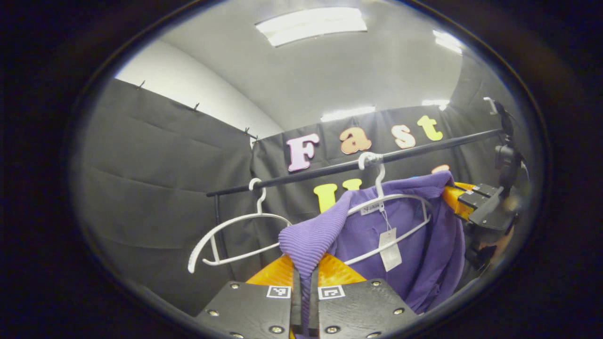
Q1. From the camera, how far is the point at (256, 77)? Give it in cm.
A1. 173.6 centimetres

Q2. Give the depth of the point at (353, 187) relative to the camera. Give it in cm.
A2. 94.0 centimetres

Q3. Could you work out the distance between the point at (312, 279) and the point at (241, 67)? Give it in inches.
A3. 92.9 inches

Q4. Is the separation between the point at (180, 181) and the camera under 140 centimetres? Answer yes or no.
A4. yes

